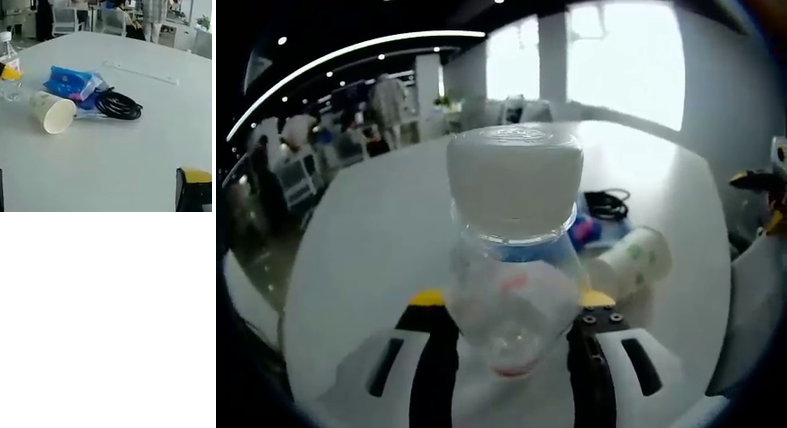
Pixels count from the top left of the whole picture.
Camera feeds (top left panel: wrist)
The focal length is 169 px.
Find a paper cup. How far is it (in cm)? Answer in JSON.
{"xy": [52, 111], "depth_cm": 30.5}
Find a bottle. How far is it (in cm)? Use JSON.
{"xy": [11, 90], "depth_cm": 45.7}
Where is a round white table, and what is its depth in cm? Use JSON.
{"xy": [189, 141], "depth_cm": 30.6}
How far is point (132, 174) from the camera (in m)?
0.250
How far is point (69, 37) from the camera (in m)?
1.052
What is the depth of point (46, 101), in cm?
31.5
